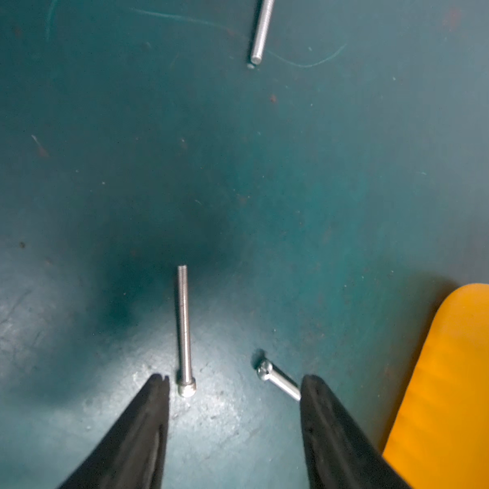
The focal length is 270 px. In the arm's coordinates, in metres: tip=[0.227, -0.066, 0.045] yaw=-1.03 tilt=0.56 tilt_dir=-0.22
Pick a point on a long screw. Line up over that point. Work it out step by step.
Long screw: pixel (185, 330)
Where the gripper would land: (206, 348)
Gap right in the image ≈ -0.010 m
Gap up in the image ≈ 0.010 m
Image right, in the arm's axes = (cos(yaw), sin(yaw)) = (cos(-1.03), sin(-1.03)) = (0.515, -0.857)
Image up, in the arm's axes = (-sin(yaw), cos(yaw)) = (0.857, 0.515)
Move = gap right × image right + gap up × image up = -0.010 × (0.515, -0.857) + 0.010 × (0.857, 0.515) = (0.003, 0.014) m
New position = tip + move = (0.227, -0.066) + (0.003, 0.014) = (0.230, -0.052) m
Distance to move = √(0.003² + 0.014²) = 0.014 m
Lined up to begin with (within 0.02 m)? 0.014 < 0.02, so yes
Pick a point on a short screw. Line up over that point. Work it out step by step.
Short screw: pixel (277, 378)
Where the gripper would land: (206, 348)
Gap right in the image ≈ 0.037 m
Gap up in the image ≈ -0.021 m
Image right, in the arm's axes = (cos(yaw), sin(yaw)) = (cos(-1.03), sin(-1.03)) = (0.515, -0.857)
Image up, in the arm's axes = (-sin(yaw), cos(yaw)) = (0.857, 0.515)
Move = gap right × image right + gap up × image up = 0.037 × (0.515, -0.857) + (-0.021) × (0.857, 0.515) = (0.001, -0.043) m
New position = tip + move = (0.227, -0.066) + (0.001, -0.043) = (0.228, -0.109) m
Distance to move = √(0.001² + (-0.043)²) = 0.043 m
Lined up to begin with (within 0.02 m)? 0.043 ≥ 0.02, so no
